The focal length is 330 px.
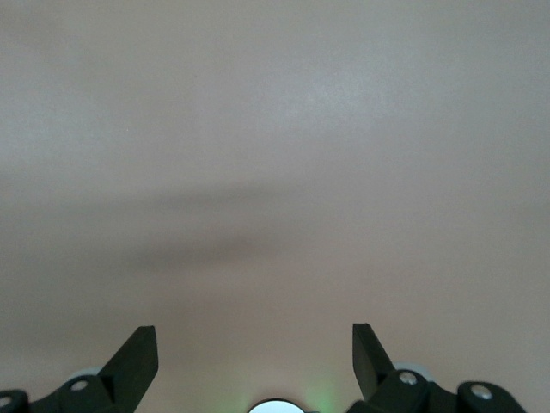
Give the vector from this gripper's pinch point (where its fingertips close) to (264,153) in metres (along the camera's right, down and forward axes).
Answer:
(-0.013, -0.159, 0.447)

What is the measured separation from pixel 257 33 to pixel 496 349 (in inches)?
30.52

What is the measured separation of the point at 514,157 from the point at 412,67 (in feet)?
0.826

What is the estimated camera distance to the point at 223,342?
691mm

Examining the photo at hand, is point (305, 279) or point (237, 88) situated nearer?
point (237, 88)

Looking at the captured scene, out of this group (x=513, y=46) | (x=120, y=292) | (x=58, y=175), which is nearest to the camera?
(x=513, y=46)

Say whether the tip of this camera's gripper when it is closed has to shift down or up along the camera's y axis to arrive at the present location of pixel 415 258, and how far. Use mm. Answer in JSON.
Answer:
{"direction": "down", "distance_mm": 39}

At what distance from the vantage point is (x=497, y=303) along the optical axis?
66.2 cm

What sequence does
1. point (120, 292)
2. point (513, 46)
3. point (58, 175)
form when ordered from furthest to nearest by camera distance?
point (120, 292) → point (58, 175) → point (513, 46)

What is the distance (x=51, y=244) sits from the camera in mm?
652

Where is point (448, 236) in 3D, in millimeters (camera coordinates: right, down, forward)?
(328, 54, 635)

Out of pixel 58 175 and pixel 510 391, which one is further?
pixel 510 391

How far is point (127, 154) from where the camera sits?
0.615 meters

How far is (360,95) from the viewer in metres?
0.585

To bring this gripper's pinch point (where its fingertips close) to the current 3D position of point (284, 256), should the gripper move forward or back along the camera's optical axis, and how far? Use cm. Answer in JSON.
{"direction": "forward", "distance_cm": 48.8}

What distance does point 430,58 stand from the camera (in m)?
0.570

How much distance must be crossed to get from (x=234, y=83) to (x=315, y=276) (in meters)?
0.393

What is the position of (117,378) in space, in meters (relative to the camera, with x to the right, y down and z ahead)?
(-0.057, 0.060, 0.117)

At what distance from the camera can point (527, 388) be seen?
0.697 metres

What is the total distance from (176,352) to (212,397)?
13.2cm

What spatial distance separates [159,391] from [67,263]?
0.336 metres

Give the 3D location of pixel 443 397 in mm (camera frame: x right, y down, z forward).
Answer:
(52, 59, 102)

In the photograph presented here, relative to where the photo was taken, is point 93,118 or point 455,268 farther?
point 455,268

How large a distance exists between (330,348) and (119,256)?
0.468 m

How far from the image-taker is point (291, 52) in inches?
22.51

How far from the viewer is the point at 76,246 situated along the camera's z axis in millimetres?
653

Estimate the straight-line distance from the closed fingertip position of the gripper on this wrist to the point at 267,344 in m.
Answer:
0.574
